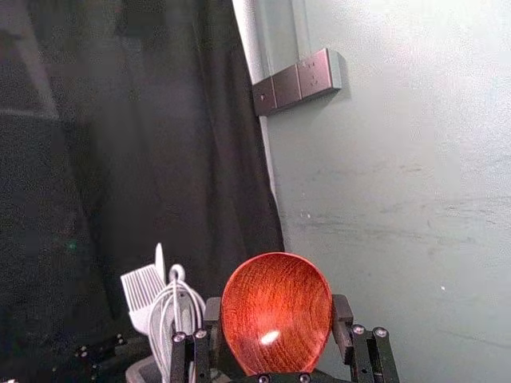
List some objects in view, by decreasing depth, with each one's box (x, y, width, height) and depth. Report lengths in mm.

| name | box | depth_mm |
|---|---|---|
| black curtain | [0, 0, 283, 377] | 812 |
| wall power socket | [253, 49, 89, 67] | 717 |
| white whisk | [149, 264, 56, 119] | 258 |

